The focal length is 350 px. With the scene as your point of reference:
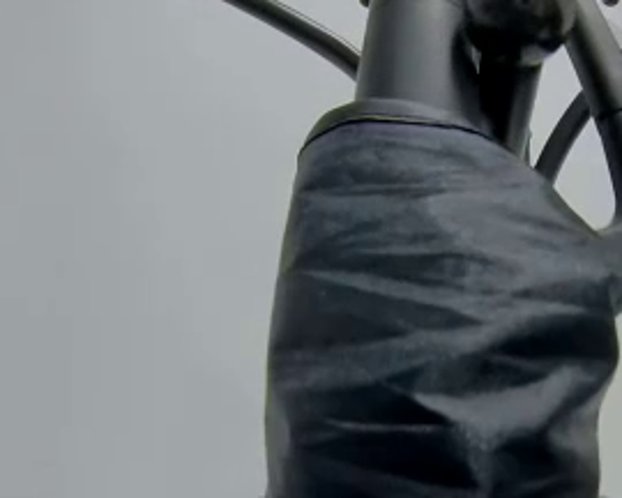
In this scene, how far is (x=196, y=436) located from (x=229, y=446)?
0.143 ft

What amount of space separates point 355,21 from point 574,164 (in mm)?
519

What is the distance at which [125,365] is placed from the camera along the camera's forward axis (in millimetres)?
444

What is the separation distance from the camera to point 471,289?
0.054m

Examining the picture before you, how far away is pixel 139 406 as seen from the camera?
431 mm

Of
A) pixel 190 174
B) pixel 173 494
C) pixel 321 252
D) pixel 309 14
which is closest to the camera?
pixel 321 252

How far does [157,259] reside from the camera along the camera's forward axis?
18.96 inches

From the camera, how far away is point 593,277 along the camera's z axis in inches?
1.99

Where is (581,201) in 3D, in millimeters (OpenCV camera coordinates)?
(532, -119, 566)

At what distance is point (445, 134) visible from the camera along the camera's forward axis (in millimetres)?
70

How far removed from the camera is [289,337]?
72mm

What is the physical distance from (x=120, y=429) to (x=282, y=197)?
0.380 meters

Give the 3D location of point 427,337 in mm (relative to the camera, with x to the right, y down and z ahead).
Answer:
(18, 14, 53)

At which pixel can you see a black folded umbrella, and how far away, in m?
[436, 483], 0.045 m

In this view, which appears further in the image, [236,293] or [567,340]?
[236,293]

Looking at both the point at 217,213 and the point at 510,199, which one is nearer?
the point at 510,199

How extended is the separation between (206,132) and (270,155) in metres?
0.102

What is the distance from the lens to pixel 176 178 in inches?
20.15
